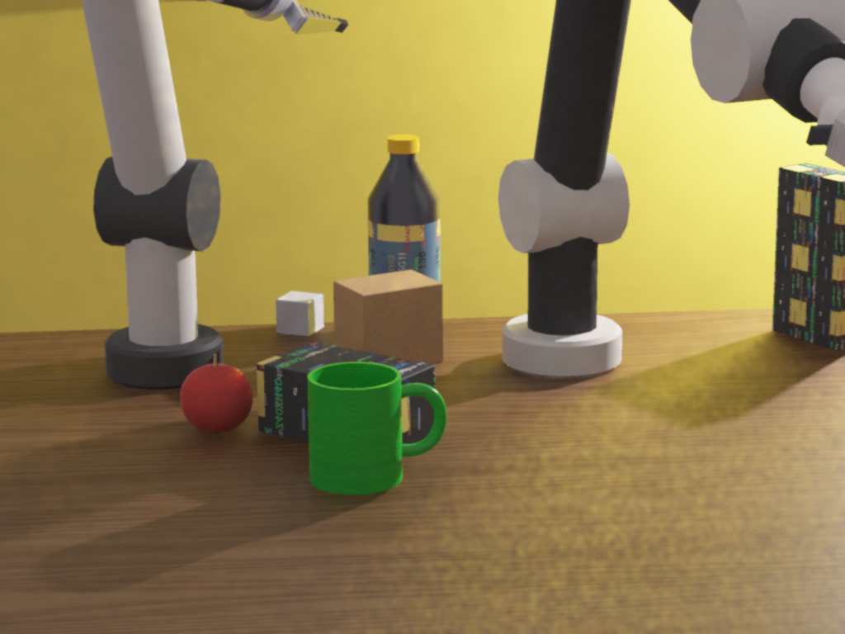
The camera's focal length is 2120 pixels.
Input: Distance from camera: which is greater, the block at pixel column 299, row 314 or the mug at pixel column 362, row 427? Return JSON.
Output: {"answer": "block"}
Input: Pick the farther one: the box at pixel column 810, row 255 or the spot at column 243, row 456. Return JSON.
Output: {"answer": "box at pixel column 810, row 255"}
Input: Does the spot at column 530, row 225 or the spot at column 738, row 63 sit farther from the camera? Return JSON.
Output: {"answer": "spot at column 530, row 225"}
